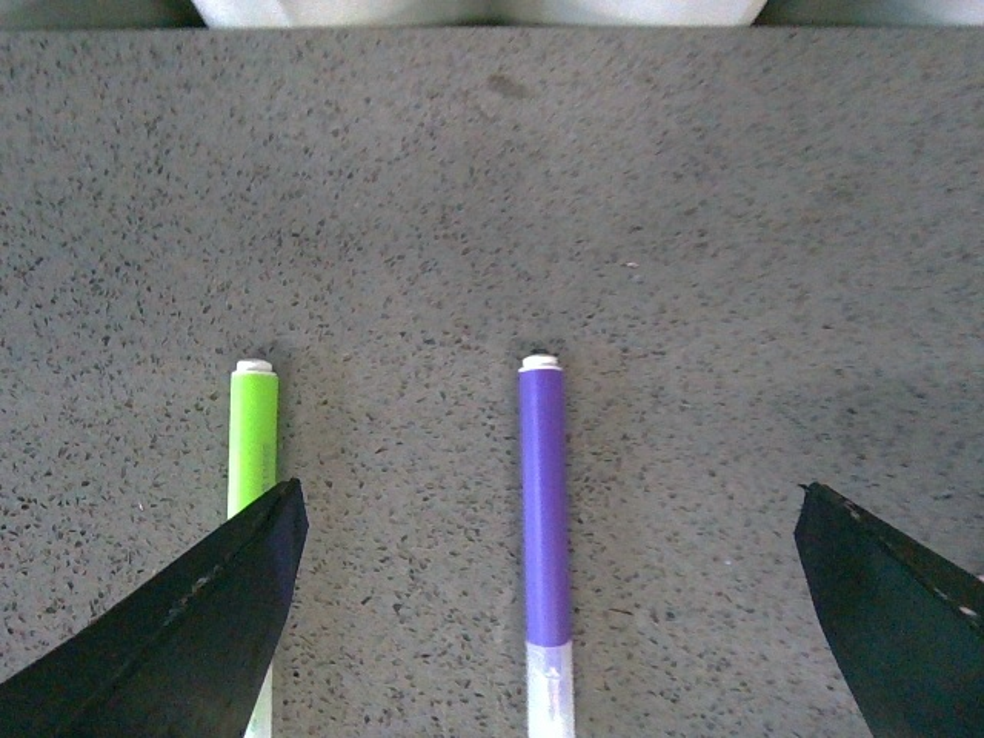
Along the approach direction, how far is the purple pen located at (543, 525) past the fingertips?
0.074 meters.
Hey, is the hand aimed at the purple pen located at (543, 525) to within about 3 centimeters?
Nope.
